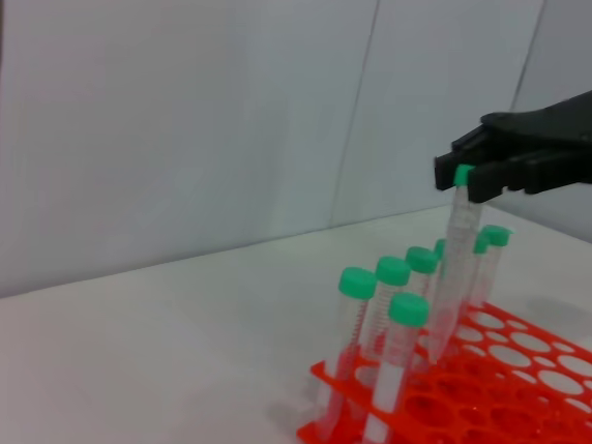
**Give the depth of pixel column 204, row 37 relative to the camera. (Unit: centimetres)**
Around 54.5 cm.

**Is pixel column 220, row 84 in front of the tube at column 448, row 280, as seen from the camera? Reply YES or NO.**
NO.

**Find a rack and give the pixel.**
column 511, row 403

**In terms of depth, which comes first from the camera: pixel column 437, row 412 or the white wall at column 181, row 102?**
Pixel column 437, row 412, I think.

